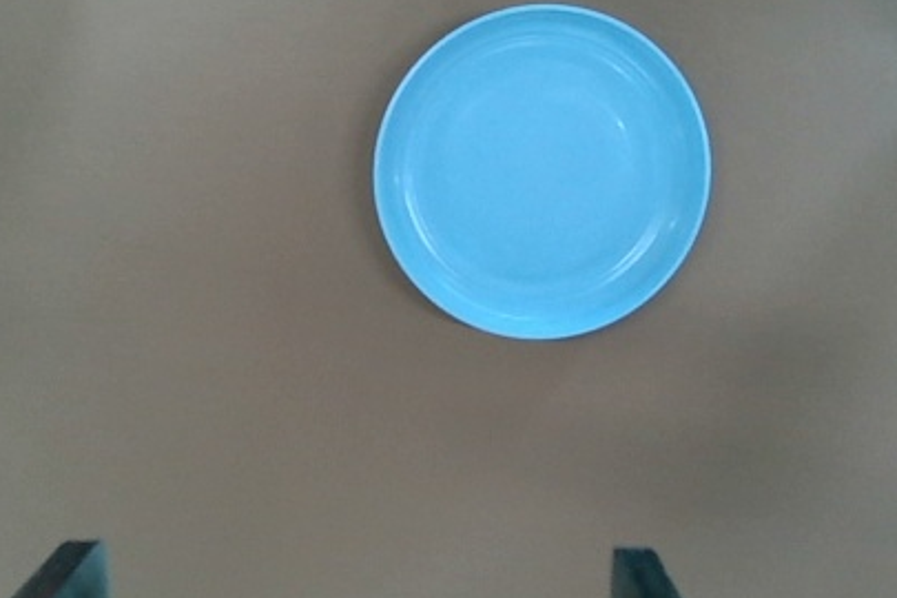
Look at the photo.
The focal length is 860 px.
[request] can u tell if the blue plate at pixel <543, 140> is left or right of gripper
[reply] right
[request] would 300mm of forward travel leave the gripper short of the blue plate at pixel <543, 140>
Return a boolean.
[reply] true
